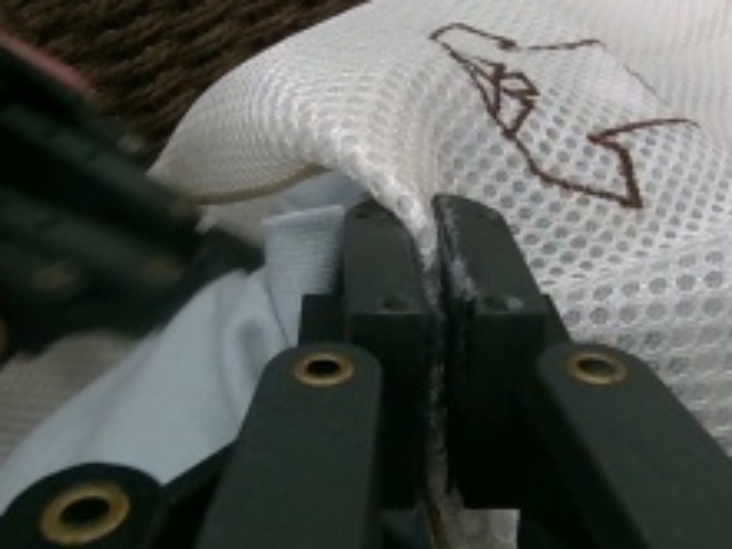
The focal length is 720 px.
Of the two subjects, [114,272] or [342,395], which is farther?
[114,272]

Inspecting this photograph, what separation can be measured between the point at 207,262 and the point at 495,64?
0.09 m

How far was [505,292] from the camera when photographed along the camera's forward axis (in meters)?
0.08

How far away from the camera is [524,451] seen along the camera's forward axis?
0.259 ft

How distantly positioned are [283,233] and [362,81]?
39mm

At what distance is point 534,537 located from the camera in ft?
0.26

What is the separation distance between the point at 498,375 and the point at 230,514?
0.119 ft

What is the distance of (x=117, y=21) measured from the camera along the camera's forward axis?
240mm

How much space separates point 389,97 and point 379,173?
3.6 centimetres

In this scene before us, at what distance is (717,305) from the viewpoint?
4.45 inches

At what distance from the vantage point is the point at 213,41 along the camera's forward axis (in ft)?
0.87

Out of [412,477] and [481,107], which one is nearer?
[412,477]

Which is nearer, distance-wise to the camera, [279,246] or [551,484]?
[551,484]

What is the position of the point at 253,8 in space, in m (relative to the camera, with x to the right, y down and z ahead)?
(-0.043, -0.102, 0.271)

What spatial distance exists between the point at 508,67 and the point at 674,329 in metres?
0.09

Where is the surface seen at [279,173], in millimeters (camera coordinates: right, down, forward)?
(-18, -21, 148)

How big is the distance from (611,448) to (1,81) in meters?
0.15

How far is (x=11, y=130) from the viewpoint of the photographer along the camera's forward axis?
154 millimetres

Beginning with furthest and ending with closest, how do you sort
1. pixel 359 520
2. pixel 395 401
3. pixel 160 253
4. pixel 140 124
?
pixel 140 124
pixel 160 253
pixel 395 401
pixel 359 520

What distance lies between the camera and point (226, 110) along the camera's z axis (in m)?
0.16

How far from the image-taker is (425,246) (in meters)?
0.10

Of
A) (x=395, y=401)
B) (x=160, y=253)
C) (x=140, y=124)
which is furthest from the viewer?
(x=140, y=124)

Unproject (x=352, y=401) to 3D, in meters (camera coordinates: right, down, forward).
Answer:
(-0.001, 0.012, 0.068)
